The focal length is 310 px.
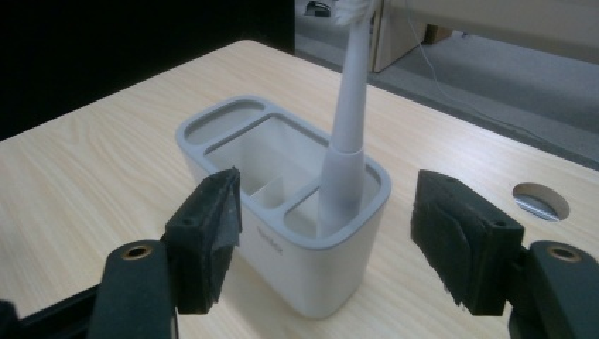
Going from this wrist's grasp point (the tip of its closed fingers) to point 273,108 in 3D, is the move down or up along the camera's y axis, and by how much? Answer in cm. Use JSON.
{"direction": "up", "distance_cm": 5.3}

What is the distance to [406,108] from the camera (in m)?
0.42

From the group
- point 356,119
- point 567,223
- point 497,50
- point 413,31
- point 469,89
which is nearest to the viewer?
point 356,119

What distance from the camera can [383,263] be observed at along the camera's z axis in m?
0.27

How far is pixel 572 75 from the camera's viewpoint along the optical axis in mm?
1598

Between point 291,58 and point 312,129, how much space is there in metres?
0.36

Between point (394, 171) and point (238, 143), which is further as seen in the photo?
point (394, 171)

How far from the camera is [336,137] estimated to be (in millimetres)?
140

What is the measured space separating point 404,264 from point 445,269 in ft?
0.65

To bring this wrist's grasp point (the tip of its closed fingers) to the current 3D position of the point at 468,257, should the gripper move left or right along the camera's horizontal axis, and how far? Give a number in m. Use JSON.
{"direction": "right", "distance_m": 0.030}

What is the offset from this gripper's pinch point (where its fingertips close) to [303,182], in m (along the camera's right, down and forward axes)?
(-0.005, 0.005, 0.153)

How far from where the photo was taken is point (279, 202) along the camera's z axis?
0.973 feet

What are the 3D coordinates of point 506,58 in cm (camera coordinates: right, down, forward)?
(118.6, -63.3, 174.1)

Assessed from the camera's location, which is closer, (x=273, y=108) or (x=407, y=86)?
(x=273, y=108)

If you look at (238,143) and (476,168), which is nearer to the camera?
(238,143)

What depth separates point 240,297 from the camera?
0.25m

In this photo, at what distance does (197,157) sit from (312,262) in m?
0.10

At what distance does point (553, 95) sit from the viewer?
4.864 ft

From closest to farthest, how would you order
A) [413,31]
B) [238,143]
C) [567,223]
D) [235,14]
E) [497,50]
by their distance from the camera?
1. [238,143]
2. [567,223]
3. [235,14]
4. [413,31]
5. [497,50]

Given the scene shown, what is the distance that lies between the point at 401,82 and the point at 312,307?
5.171ft

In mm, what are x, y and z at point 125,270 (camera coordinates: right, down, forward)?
(-33, 19, 58)

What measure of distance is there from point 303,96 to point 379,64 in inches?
52.28

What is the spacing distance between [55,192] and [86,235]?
81 mm

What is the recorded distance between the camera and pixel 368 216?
0.533ft

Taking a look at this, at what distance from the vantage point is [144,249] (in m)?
0.07

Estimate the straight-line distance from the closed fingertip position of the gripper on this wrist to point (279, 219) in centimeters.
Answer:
5.7

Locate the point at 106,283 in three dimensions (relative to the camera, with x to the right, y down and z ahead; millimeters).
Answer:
(-35, 21, 55)
